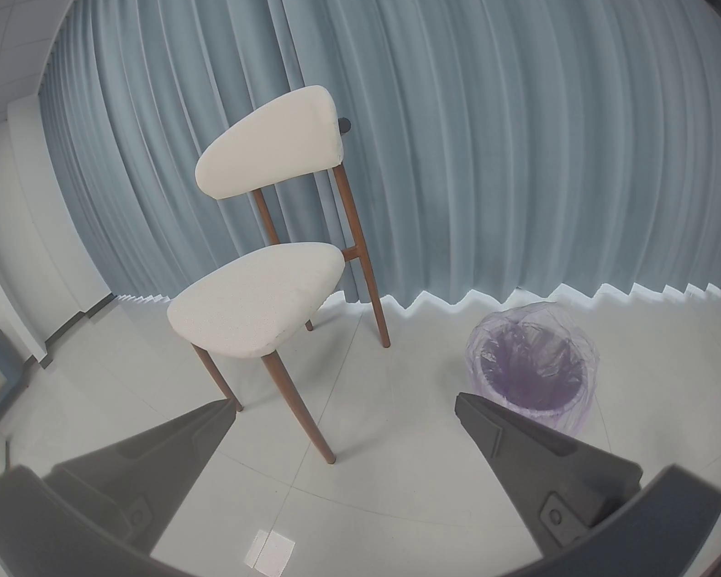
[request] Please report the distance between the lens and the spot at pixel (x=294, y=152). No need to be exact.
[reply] Estimated at 441 mm.
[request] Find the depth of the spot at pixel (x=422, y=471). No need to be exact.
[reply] Its depth is about 474 mm.
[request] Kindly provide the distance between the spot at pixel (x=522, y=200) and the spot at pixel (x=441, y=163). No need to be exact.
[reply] ~312 mm
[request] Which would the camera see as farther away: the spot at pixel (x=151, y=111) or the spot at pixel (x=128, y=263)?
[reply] The spot at pixel (x=128, y=263) is farther.
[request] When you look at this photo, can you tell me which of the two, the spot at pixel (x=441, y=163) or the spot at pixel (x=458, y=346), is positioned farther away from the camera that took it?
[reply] The farther one is the spot at pixel (x=458, y=346).
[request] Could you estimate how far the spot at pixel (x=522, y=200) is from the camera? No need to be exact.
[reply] Its depth is about 685 mm.
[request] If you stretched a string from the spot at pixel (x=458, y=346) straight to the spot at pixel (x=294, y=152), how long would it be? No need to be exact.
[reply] Roughly 751 mm.
